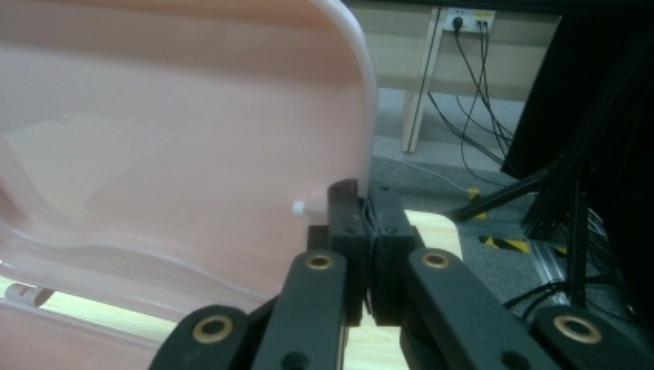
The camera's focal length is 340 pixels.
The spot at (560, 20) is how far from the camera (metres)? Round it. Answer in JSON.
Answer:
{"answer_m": 0.9}
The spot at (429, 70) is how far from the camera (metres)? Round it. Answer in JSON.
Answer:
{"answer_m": 1.4}
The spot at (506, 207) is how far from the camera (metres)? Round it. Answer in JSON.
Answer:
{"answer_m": 1.3}
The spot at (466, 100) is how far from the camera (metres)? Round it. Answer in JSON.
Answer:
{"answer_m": 1.9}
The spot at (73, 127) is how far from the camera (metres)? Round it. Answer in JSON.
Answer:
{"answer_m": 0.2}
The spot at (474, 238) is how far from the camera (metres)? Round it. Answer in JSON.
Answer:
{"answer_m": 1.2}
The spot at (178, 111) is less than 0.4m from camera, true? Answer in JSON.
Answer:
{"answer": true}
